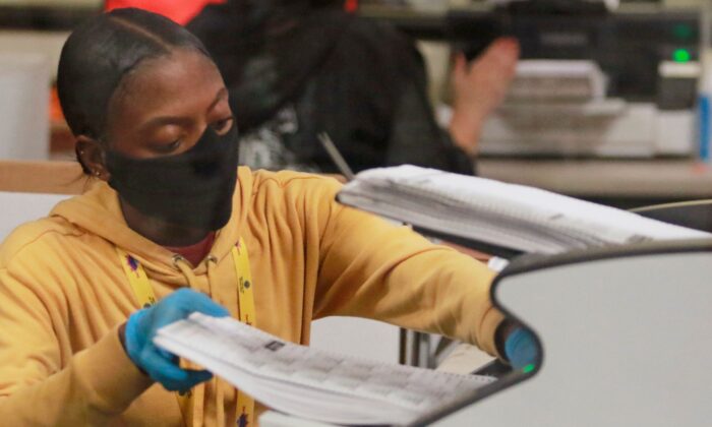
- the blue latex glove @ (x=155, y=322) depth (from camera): 5.8 feet.
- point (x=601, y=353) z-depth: 5.3 feet.
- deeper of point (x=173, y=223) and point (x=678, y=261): Point (x=173, y=223).
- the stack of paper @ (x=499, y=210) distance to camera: 5.7 feet.
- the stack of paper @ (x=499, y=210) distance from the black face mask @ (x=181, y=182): 1.3 feet.
